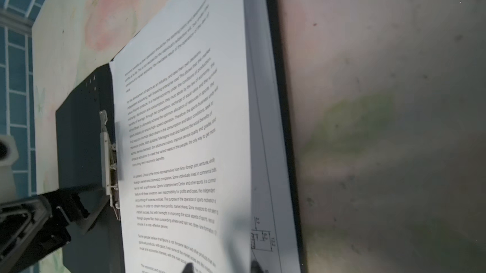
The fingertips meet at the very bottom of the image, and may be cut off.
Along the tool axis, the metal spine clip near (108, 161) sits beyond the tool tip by 15.9 cm.
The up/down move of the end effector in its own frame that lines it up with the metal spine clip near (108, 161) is 2.2 cm down.
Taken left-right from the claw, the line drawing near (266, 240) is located 3.3 cm right.
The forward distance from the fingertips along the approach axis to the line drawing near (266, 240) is 3.1 cm.
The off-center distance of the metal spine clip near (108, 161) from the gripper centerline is 14.0 cm left.
